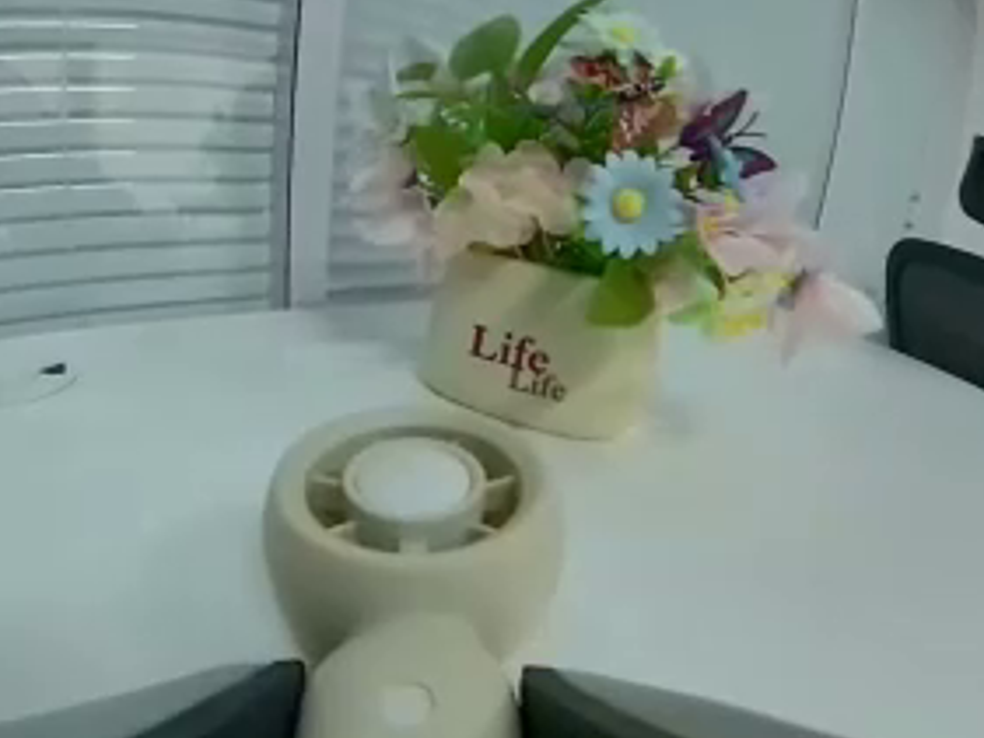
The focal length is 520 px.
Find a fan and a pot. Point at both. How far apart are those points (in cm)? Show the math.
Fan: pixel (414, 529), depth ≈ 10.3 cm
Pot: pixel (541, 369), depth ≈ 24.0 cm
Difference in the image plane ≈ 7.2 cm
Depth difference = 24.0 − 10.3 = 13.7 cm
Distance = √(difference in the image plane² + depth difference²) = √(7.2² + 13.7²) = 15.5 cm
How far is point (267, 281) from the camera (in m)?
0.399
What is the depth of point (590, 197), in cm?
16.8
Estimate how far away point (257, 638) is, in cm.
12.9
